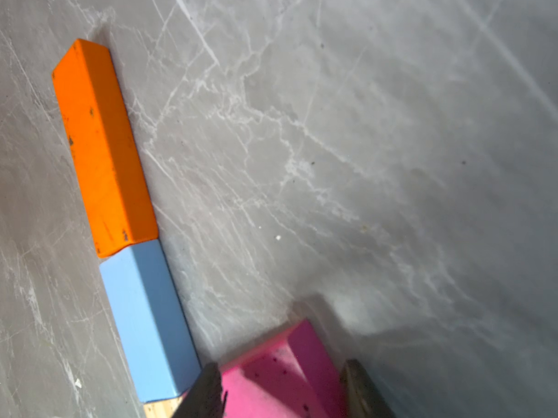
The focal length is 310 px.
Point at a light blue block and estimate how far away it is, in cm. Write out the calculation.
Position in the image: (138, 283)
Edges: (118, 332), (182, 312)
Apparent size = sqrt((182 - 118)^2 + (332 - 312)^2) = 67 px
Physical size: about 3.0 cm
Depth = focal length * physical size / apparent size = 310 * 3.0 / 67 = 13.9 cm
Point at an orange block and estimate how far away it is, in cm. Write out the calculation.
Position in the image: (116, 201)
Edges: (75, 41), (128, 245)
Apparent size = sqrt((128 - 75)^2 + (245 - 41)^2) = 211 px
Physical size: about 8.8 cm
Depth = focal length * physical size / apparent size = 310 * 8.8 / 211 = 12.9 cm
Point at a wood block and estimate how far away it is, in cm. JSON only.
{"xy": [160, 409], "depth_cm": 12.9}
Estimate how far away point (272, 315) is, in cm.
11.3
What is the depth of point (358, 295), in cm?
9.6
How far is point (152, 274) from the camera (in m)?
0.131
